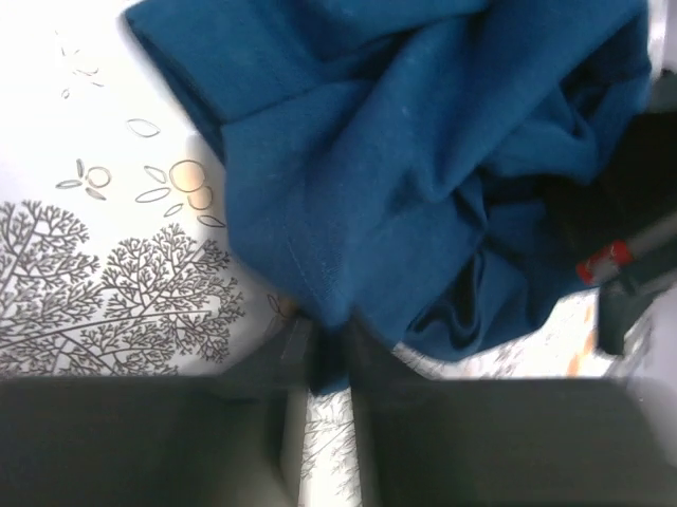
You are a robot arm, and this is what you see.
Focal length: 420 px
Query: What depth does the camera see the fabric seen at (x=402, y=158) at?
A) 12 centimetres
B) 7 centimetres
C) 4 centimetres
Result: A
Query: What depth does the camera see the spot at (x=463, y=371) at?
A) 3 centimetres
B) 25 centimetres
C) 12 centimetres
D) 6 centimetres
Result: B
Query: What depth does the camera see the spot at (x=330, y=150) at?
A) 13 centimetres
B) 49 centimetres
C) 7 centimetres
D) 25 centimetres
Result: A
Query: What depth does the camera see the spot at (x=18, y=281) at?
A) 18 centimetres
B) 10 centimetres
Result: B
Query: What depth does the camera see the spot at (x=407, y=158) at?
A) 13 centimetres
B) 22 centimetres
Result: A
Query: What depth does the camera see the spot at (x=119, y=368) at?
A) 6 centimetres
B) 8 centimetres
C) 12 centimetres
Result: C
Query: What's the depth to the spot at (x=536, y=137)?
A) 27 centimetres
B) 46 centimetres
C) 15 centimetres
Result: C
